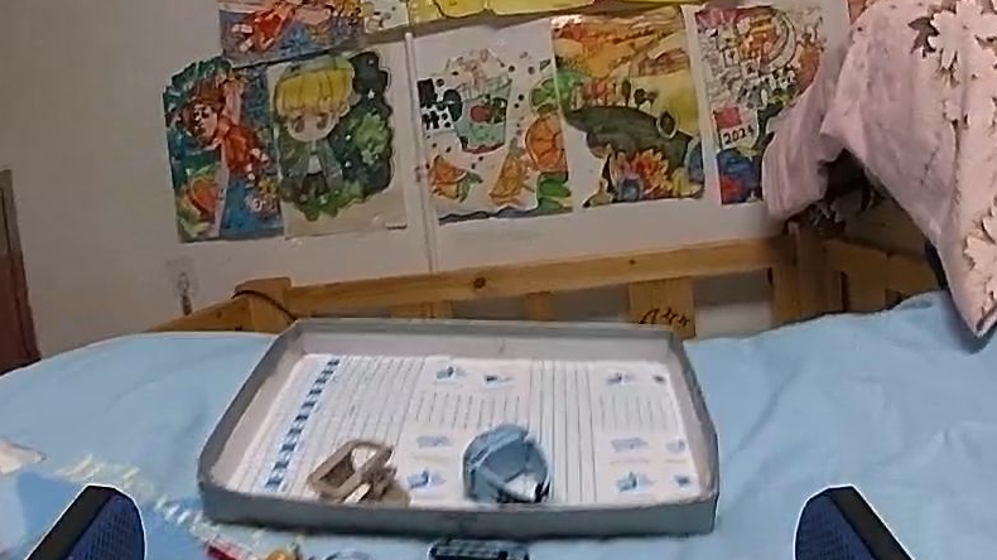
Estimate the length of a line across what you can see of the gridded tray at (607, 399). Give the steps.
True size: about 37.8 cm
Opposite edges: (220, 421), (713, 435)
Apparent size = sqrt((713 - 220)^2 + (435 - 421)^2) = 493 px
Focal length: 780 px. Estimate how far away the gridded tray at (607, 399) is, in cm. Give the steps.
Distance from the camera = focal length * true size / apparent size = 780 * 37.8 / 493 = 59.8 cm
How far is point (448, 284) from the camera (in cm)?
147.9
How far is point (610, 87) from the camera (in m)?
1.42
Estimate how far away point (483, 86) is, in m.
1.46
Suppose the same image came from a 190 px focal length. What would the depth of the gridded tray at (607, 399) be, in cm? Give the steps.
Distance from the camera = focal length * true size / apparent size = 190 * 37.8 / 493 = 14.6 cm
